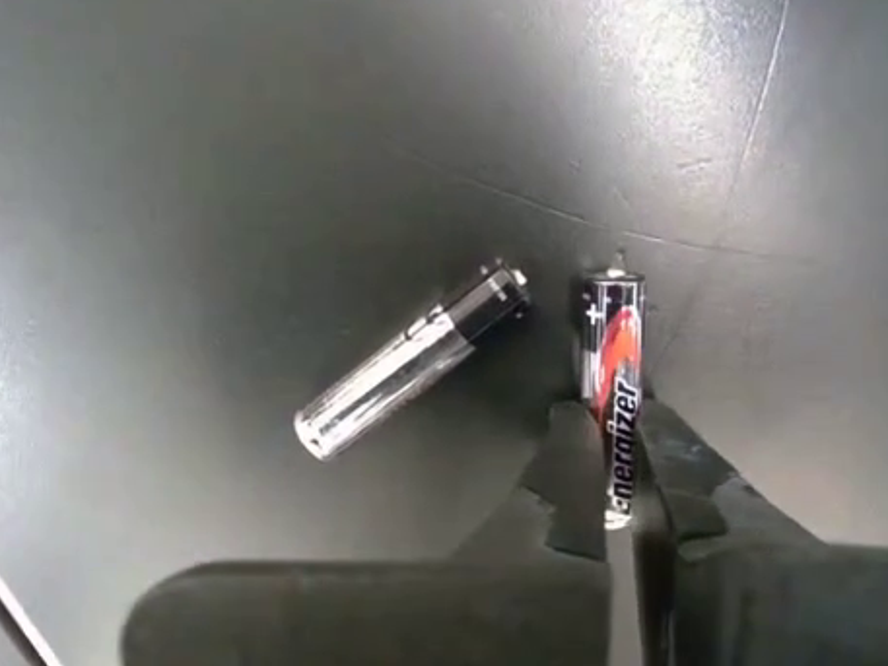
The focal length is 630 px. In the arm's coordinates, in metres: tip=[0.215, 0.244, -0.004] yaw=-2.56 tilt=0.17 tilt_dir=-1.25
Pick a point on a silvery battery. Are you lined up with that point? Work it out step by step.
Silvery battery: at (409, 362)
Going straight down, the gripper lands at: (585, 422)
Error right in the picture: about -0.031 m
Error up in the picture: about 0.013 m
Picture right, in the arm's axes = (cos(yaw), sin(yaw)) = (cos(-2.56), sin(-2.56)) = (-0.836, -0.549)
Picture up, in the arm's axes = (-sin(yaw), cos(yaw)) = (0.549, -0.836)
Move = error right * picture right + error up * picture up = -0.031 * (-0.836, -0.549) + 0.013 * (0.549, -0.836) = (0.033, 0.006) m
Goal = tip + move = (0.215, 0.244) + (0.033, 0.006) = (0.248, 0.250) m
Distance to move = sqrt(0.033^2 + 0.006^2) = 0.034 m
Lined up (within 0.02 m)? 0.034 >= 0.02, so no
